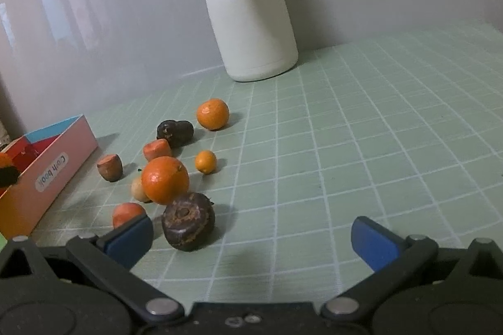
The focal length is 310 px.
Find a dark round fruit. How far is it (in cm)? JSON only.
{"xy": [188, 221], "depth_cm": 19.9}
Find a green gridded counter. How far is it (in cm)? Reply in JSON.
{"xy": [384, 134], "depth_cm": 25.8}
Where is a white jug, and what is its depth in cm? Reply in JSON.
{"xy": [246, 7], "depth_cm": 41.7}
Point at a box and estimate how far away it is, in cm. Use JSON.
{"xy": [51, 171], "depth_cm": 32.9}
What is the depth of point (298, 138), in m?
0.298
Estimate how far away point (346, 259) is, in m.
0.162
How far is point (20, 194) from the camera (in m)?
0.271
